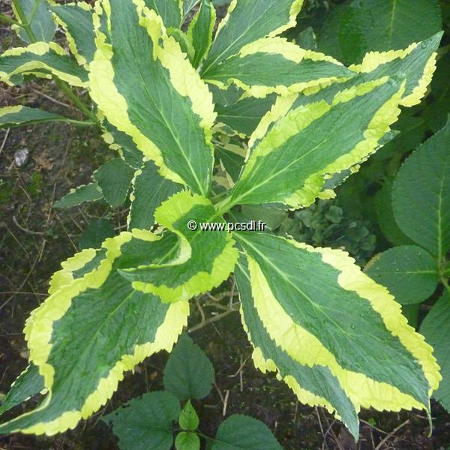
Physically, the green leaf near [338, 322] is about 14.5cm in length.
The green leaf near [338, 322] is roughly 6.2cm across.
The width across the green stem near [75, 99] works out to 0.6cm.
From the image, the width of the background leaf near [406, 273] is estimated at 5.3cm.
For the background leaf near [406, 273] versus the green leaf near [338, 322], closer to the camera is the green leaf.
